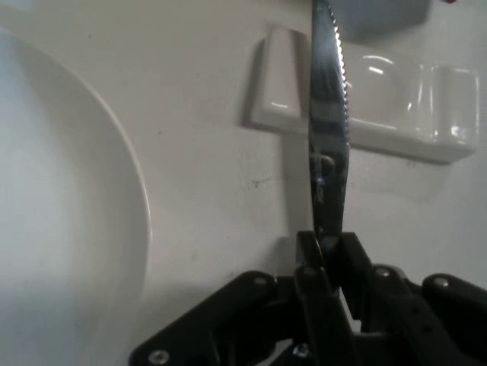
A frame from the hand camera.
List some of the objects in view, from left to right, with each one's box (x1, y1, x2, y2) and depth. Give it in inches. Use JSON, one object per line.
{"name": "white plate", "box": [0, 31, 149, 366], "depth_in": 7.9}
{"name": "white plate", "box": [253, 28, 479, 162], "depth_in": 8.2}

